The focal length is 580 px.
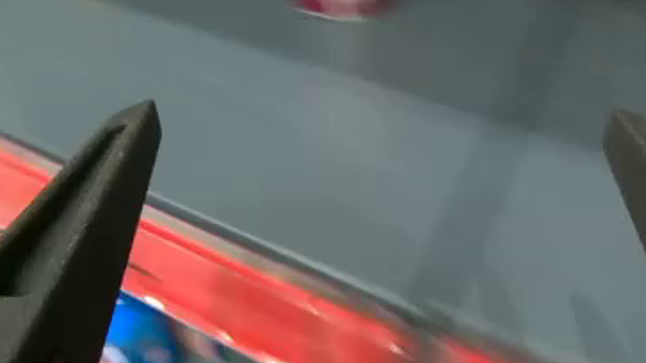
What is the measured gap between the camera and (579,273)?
9.53 inches

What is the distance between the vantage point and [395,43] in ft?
1.141

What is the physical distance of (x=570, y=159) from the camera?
0.285 m

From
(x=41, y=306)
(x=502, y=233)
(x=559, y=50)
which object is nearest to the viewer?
(x=41, y=306)

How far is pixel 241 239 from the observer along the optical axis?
25.9 cm

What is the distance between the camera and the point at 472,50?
0.346 m

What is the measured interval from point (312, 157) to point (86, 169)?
19.0cm

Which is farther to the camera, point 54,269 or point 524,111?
point 524,111

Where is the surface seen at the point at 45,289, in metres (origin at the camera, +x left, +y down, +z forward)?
(0.037, 0.014, 0.080)

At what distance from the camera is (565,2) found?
1.250ft

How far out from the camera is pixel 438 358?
0.792ft

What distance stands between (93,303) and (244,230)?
16.7 centimetres

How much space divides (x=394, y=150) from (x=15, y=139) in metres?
0.190

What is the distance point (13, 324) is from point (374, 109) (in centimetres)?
25.2

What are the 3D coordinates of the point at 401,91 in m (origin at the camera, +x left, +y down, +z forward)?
(-0.043, -0.051, 0.321)

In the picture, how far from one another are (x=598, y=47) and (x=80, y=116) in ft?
0.992

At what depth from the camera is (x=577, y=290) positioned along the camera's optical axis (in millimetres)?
236

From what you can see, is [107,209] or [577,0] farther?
[577,0]

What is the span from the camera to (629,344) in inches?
8.68

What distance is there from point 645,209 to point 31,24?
37.0 centimetres

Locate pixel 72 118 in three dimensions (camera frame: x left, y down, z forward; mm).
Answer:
(130, -33, 303)

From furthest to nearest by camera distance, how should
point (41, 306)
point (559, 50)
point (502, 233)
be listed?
point (559, 50), point (502, 233), point (41, 306)

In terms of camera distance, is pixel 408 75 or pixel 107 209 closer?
pixel 107 209
